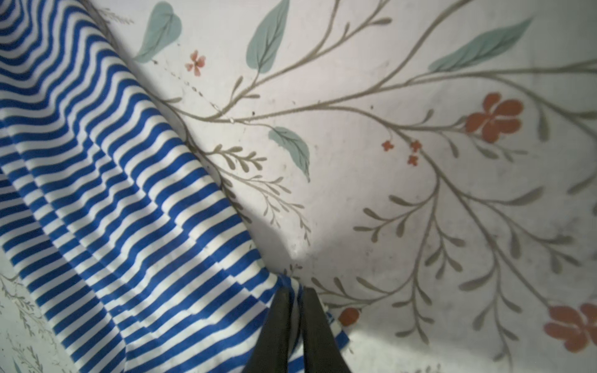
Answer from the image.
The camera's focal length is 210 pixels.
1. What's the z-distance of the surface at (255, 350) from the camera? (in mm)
approx. 61mm
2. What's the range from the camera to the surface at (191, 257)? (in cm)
approx. 10.7cm
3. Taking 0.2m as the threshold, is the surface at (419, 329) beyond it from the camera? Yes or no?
no
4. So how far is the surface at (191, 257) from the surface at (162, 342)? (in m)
approx. 0.056m
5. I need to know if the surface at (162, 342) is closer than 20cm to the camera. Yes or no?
yes
